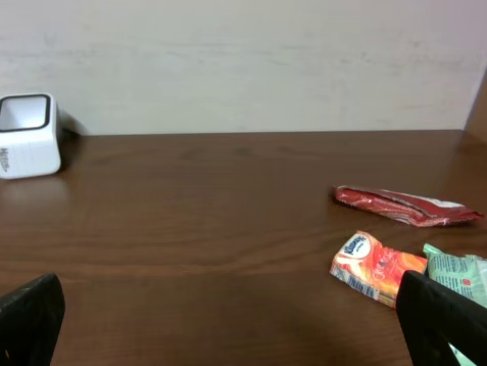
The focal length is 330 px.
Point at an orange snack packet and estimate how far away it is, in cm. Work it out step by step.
Position in the image: (369, 265)
Edges: (365, 294), (386, 247)
Size in pixels = sqrt((386 - 365)^2 + (294 - 247)^2) = 51 px
True size: about 5.0 cm
Distance from the camera = focal length * true size / size in pixels = 330 * 5.0 / 51 = 32.4 cm
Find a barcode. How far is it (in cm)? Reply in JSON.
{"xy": [357, 285], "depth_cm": 30.7}
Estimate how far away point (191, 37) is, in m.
0.54
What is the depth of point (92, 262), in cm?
33.5
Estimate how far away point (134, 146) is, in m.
0.57
